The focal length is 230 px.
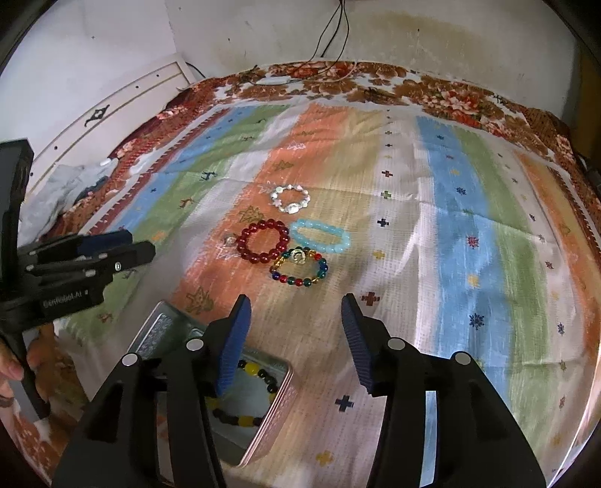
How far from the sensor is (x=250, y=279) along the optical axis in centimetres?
27.4

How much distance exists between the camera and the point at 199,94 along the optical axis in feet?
2.707

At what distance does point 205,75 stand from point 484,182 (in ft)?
4.510

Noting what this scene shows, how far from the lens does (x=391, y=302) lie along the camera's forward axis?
231 millimetres

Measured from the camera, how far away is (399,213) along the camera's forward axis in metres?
0.309

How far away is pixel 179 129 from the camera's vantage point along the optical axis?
0.645 m

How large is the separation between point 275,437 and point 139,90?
130.4cm

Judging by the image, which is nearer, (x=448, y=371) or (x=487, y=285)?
(x=448, y=371)

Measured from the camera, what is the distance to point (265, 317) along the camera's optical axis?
0.240 meters

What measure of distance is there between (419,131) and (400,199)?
0.299m

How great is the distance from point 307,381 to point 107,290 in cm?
33.1

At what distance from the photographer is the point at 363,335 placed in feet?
0.282

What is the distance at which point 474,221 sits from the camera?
0.284 metres

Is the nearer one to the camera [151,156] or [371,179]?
[371,179]

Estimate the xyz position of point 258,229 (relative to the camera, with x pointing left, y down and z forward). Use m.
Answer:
(0.058, -0.023, 0.322)

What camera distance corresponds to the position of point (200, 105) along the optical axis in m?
0.761

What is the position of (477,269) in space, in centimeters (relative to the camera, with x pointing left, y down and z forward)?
(-23.7, 3.2, 24.1)

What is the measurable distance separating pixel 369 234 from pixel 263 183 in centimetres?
20.4

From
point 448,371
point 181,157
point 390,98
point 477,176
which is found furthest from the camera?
point 390,98

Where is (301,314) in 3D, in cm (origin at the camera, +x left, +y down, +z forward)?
(-0.1, 7.3, 23.8)

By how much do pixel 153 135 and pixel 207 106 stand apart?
24.6cm

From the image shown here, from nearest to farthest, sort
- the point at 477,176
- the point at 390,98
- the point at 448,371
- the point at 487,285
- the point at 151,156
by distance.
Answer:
the point at 448,371, the point at 487,285, the point at 477,176, the point at 151,156, the point at 390,98

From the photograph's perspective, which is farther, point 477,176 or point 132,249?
point 477,176
